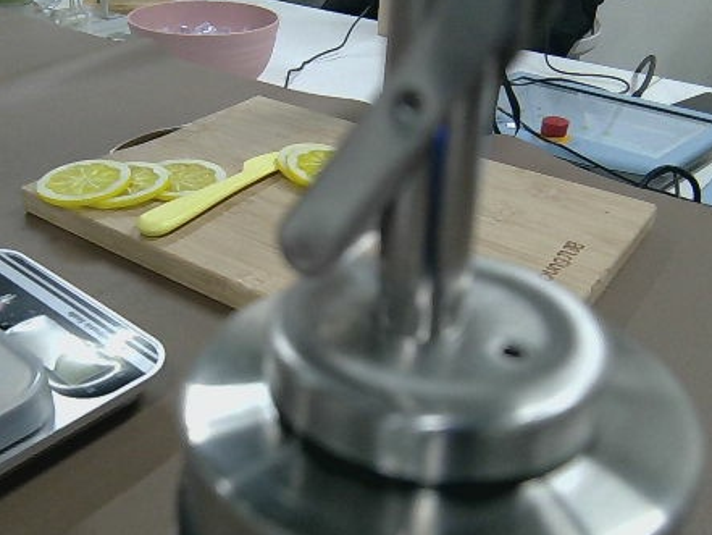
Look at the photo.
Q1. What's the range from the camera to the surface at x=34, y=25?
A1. The surface at x=34, y=25 sits about 864 mm away.

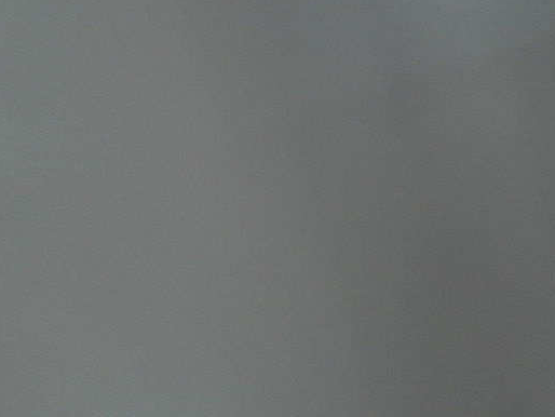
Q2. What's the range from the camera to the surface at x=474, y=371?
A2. The surface at x=474, y=371 sits about 375 mm away.

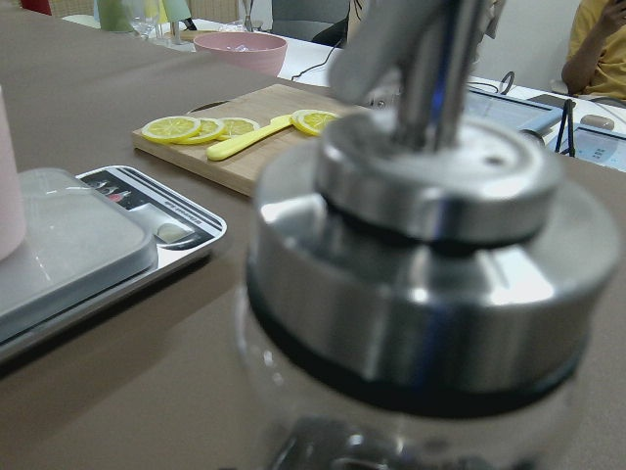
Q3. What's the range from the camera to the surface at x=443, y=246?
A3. The surface at x=443, y=246 sits about 121 mm away.

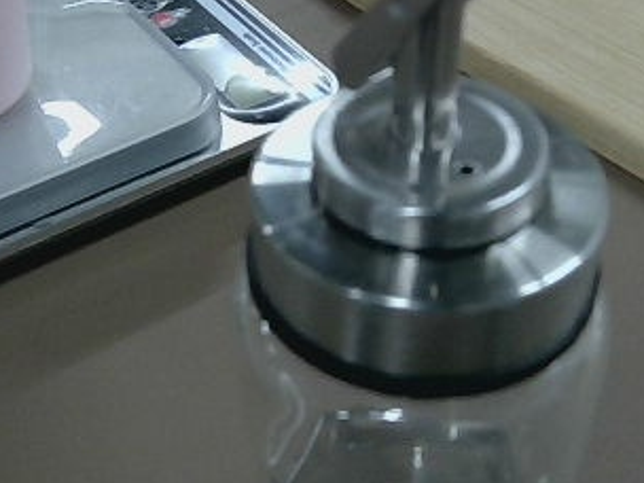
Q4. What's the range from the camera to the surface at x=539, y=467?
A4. The surface at x=539, y=467 sits about 151 mm away.

